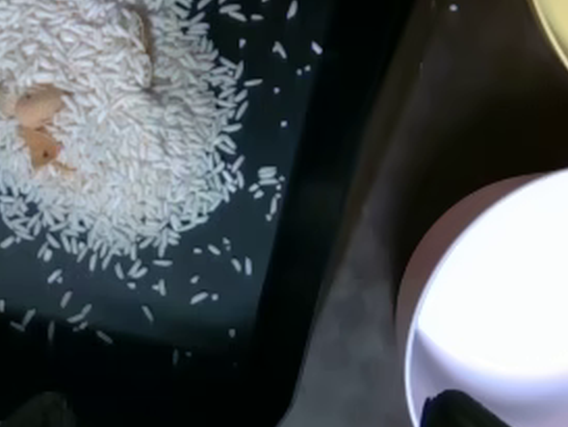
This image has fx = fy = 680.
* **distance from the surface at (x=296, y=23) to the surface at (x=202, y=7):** 32mm.
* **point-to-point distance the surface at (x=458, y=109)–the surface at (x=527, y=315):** 83mm.
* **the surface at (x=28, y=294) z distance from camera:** 232mm.
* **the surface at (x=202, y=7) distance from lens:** 220mm.
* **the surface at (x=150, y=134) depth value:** 216mm.
